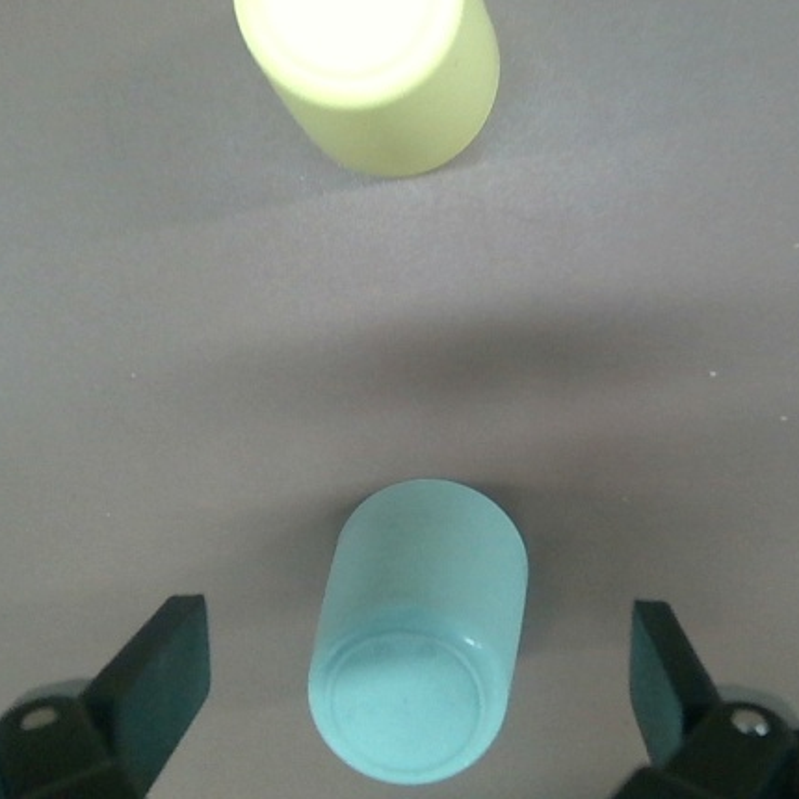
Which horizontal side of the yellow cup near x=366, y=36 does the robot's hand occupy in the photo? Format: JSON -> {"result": "right"}
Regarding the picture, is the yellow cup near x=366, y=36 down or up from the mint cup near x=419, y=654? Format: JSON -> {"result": "up"}
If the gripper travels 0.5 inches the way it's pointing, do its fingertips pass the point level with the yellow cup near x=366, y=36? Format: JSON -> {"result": false}
